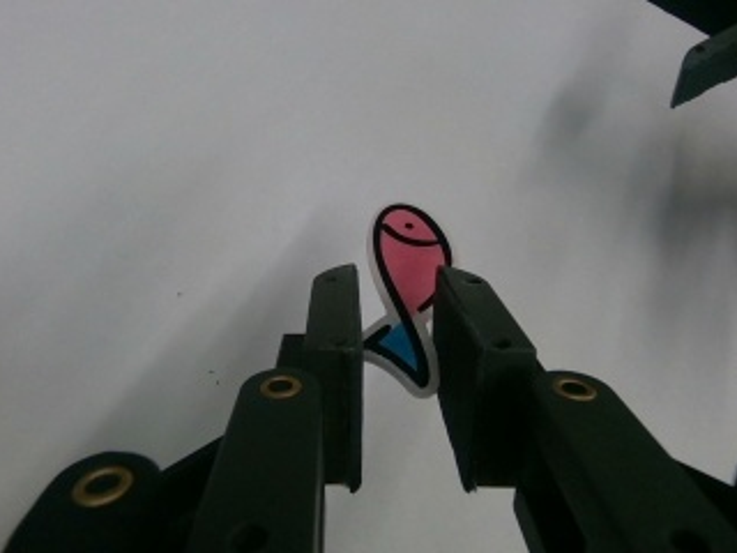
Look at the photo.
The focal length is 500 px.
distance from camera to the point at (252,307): 16.7 cm
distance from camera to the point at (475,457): 7.9 cm
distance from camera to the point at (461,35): 28.4 cm
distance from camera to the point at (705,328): 23.2 cm
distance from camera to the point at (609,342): 21.0 cm
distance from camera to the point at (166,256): 16.6 cm
